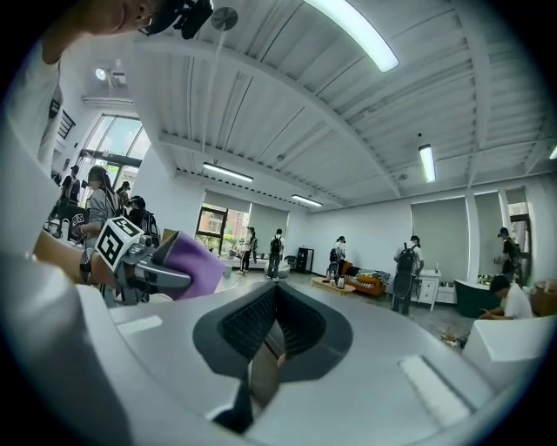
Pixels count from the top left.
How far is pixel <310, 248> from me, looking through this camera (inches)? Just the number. 213.5
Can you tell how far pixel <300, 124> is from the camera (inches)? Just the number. 68.1
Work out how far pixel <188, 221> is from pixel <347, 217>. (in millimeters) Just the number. 5508
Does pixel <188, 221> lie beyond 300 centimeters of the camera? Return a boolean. true
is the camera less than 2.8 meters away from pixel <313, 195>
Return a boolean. false
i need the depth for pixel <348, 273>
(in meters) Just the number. 3.651
